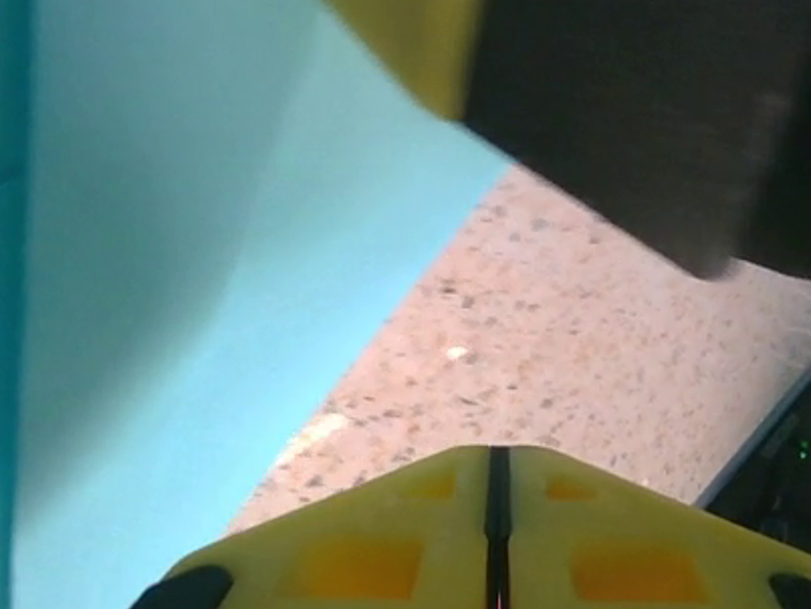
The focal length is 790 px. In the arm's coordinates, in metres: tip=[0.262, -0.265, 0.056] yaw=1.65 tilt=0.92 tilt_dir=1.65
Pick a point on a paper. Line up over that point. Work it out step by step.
Paper: pixel (146, 216)
Spot straight below the gripper: (261, 338)
Error right in the picture ≈ -0.013 m
Error up in the picture ≈ 0.027 m
Picture right, in the arm's axes = (cos(yaw), sin(yaw)) = (cos(1.65), sin(1.65)) = (-0.079, 0.997)
Picture up, in the arm's axes = (-sin(yaw), cos(yaw)) = (-0.997, -0.079)
Move = error right × picture right + error up × picture up = -0.013 × (-0.079, 0.997) + 0.027 × (-0.997, -0.079) = (-0.026, -0.015) m
Goal = tip + move = (0.262, -0.265) + (-0.026, -0.015) = (0.236, -0.280) m
Length of the move = √((-0.026)² + (-0.015)²) = 0.030 m
Already lined up (within 0.02 m)? 0.030 ≥ 0.02, so no
